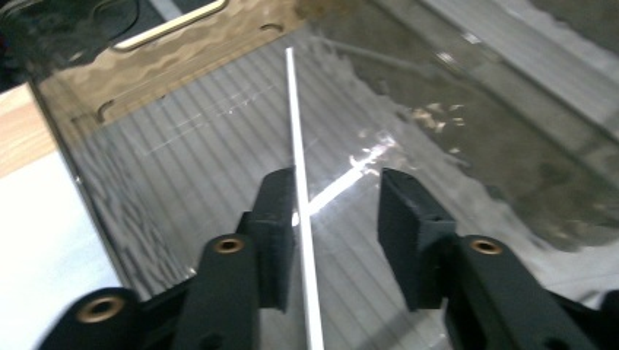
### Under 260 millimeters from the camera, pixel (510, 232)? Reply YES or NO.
YES

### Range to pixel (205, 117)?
214 millimeters

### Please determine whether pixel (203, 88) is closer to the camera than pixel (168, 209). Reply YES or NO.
NO

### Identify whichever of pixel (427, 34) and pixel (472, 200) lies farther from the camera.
pixel (472, 200)

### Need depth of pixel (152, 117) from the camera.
213 millimeters

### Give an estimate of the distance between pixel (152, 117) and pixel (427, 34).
177 millimeters

